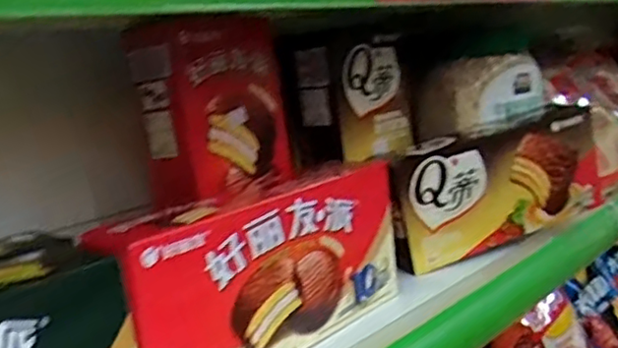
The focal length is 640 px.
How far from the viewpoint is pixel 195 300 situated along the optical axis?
387 millimetres

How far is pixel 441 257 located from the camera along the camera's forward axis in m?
0.599

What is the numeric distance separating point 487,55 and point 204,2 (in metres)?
0.380

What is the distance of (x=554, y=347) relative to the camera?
0.755 metres

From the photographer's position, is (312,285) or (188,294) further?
(312,285)

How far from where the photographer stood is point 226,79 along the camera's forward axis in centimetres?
51.4

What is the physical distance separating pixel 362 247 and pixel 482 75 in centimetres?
26.9

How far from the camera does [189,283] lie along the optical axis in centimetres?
38.4

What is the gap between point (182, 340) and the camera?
0.380 meters

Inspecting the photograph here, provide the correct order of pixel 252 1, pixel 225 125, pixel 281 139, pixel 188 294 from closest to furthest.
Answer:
pixel 188 294
pixel 252 1
pixel 225 125
pixel 281 139

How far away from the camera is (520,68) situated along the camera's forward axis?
2.282 ft

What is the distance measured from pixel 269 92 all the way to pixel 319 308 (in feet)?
0.642

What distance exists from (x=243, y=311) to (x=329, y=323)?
93mm

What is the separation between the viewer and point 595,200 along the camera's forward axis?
2.188 feet

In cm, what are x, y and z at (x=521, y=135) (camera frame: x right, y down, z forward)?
(20.7, -3.8, 62.4)

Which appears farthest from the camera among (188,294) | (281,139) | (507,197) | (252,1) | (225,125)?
(507,197)

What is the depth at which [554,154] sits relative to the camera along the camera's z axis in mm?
648

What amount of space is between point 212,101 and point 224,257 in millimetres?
149

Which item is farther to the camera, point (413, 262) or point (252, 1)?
point (413, 262)

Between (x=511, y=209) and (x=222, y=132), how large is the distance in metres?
0.301

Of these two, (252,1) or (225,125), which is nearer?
(252,1)

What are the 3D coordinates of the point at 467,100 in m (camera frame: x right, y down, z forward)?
(0.168, -0.077, 0.675)

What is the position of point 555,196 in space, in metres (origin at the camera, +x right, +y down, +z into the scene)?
(0.249, 0.022, 0.647)
